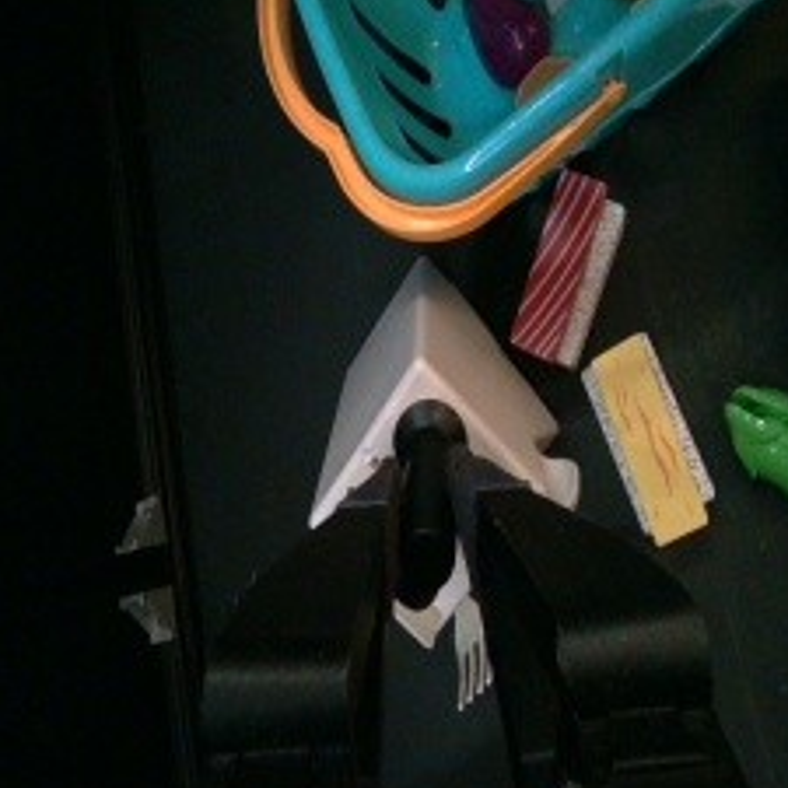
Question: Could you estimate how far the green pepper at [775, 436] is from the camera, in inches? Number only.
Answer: 9.9

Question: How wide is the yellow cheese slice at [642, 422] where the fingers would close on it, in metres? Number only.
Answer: 0.025

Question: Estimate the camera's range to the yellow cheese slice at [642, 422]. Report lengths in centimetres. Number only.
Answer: 26.9

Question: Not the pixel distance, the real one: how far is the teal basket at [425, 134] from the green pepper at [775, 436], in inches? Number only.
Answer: 8.4

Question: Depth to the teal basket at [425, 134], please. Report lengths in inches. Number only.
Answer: 12.2

